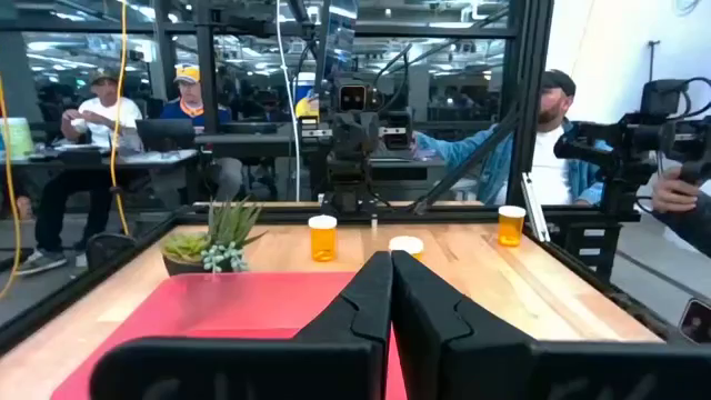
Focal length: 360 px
Q: Is the surface at <50, 357> nearer the camera than the surface at <8, 280>, or is it the reverse?
A: The surface at <50, 357>.
Q: Now determine: the surface at <83, 182> or the surface at <454, 77>, which is farther from the camera?
A: The surface at <454, 77>.
Q: Which is nearer in depth, the surface at <106, 58> or the surface at <160, 156>?
A: The surface at <160, 156>.
Q: What's the depth to the surface at <201, 289>?
A: Around 0.40 m.
Q: need distance the surface at <201, 289> to the surface at <106, 58>
A: Around 3.13 m.
